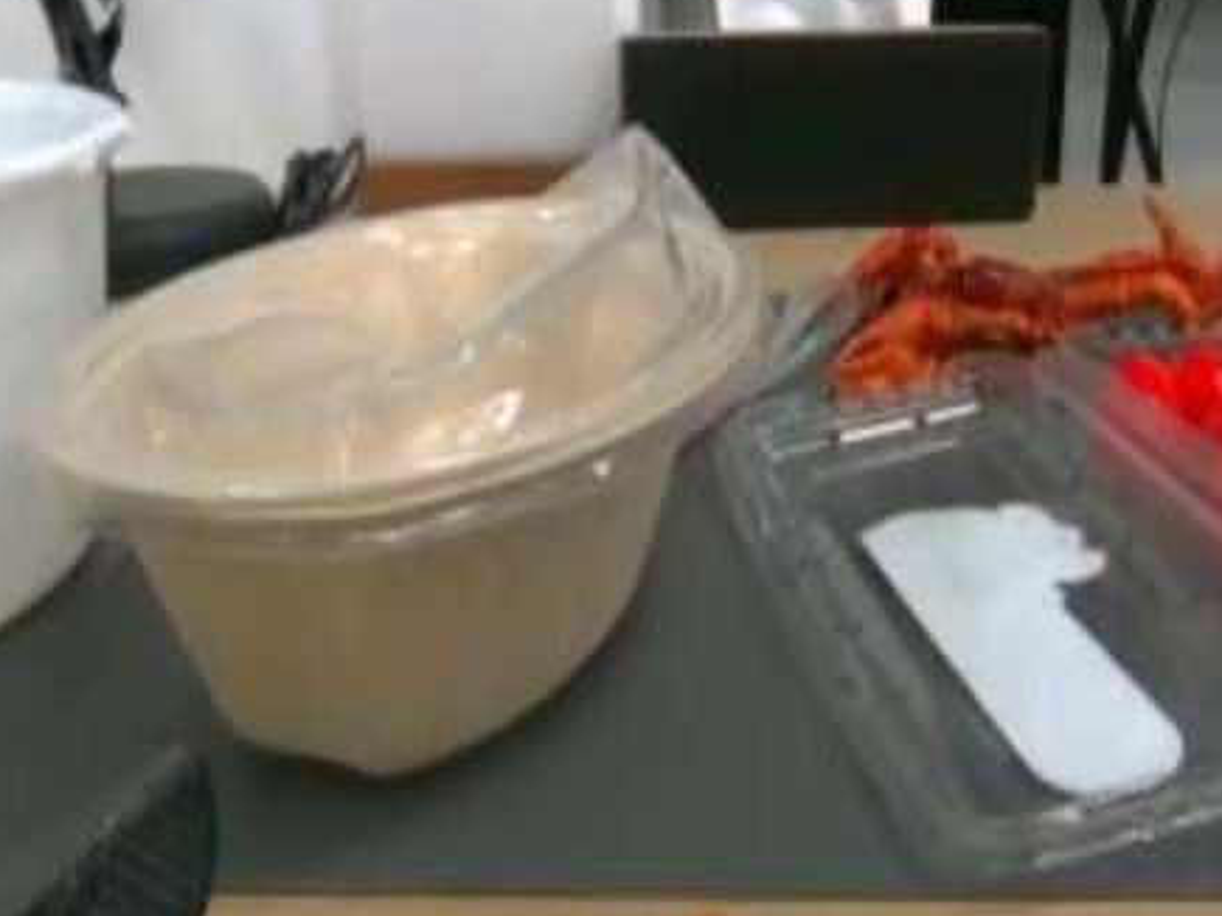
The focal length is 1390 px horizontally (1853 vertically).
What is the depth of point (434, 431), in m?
0.246
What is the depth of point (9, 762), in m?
0.303
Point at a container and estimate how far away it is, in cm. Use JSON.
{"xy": [391, 495], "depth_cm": 23.3}
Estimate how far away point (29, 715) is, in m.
0.321
